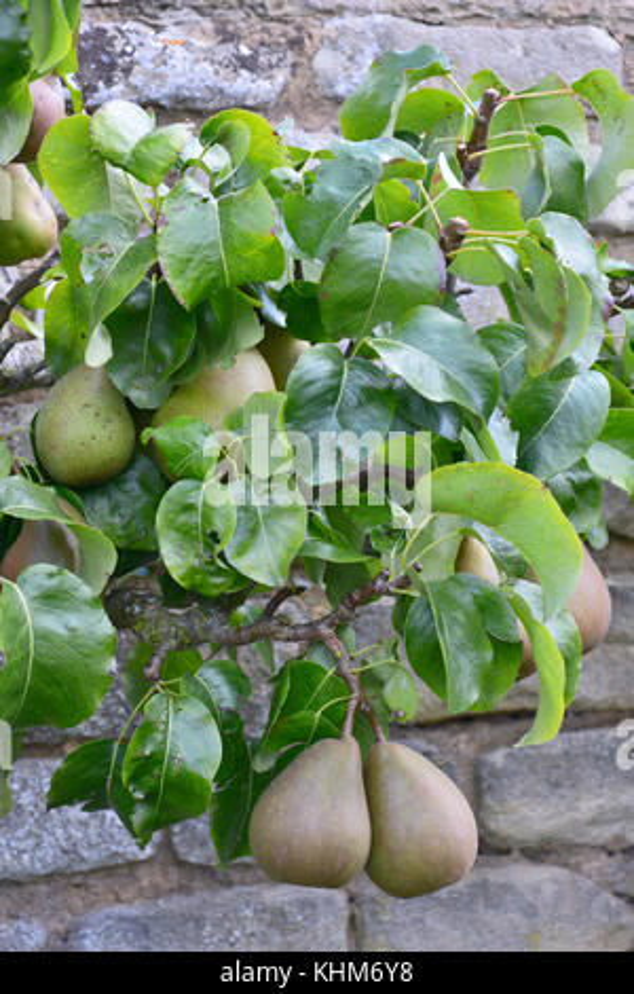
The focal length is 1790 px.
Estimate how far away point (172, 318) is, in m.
1.08
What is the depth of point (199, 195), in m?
1.05
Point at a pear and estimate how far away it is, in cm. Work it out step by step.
Location: (415, 823)
Opposite edges: (394, 743), (434, 889)
Apparent size = sqrt((434 - 394)^2 + (889 - 743)^2) = 151 px
Actual size ≈ 9.3 cm
Depth = focal length * actual size / apparent size = 1790 * 9.3 / 151 = 110.2 cm
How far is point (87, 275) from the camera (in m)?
1.06
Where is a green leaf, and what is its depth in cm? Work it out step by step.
Location: (172, 762)
Opposite edges: (146, 842), (187, 698)
Apparent size = sqrt((187 - 146)^2 + (842 - 698)^2) = 150 px
Actual size ≈ 8.9 cm
Depth = focal length * actual size / apparent size = 1790 * 8.9 / 150 = 106.2 cm
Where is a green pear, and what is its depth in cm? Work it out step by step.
Location: (313, 817)
Opposite edges: (292, 882), (341, 739)
Apparent size = sqrt((341 - 292)^2 + (882 - 739)^2) = 151 px
Actual size ≈ 9.1 cm
Depth = focal length * actual size / apparent size = 1790 * 9.1 / 151 = 107.9 cm
